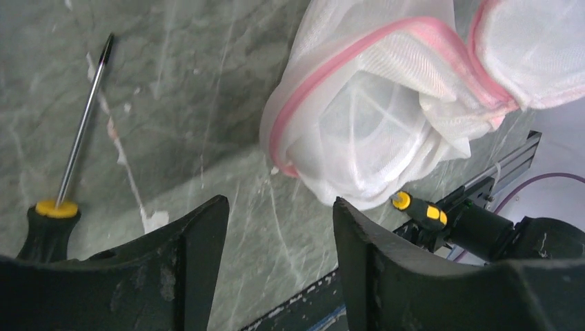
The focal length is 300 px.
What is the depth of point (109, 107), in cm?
13.0
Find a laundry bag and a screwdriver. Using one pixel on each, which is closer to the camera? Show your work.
Laundry bag: at (390, 92), depth ≈ 23.2 cm
Screwdriver: at (54, 215), depth ≈ 12.0 cm
Comparison: 12.0 < 23.2
Closer: screwdriver
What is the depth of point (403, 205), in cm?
29.4
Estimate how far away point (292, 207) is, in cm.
22.4
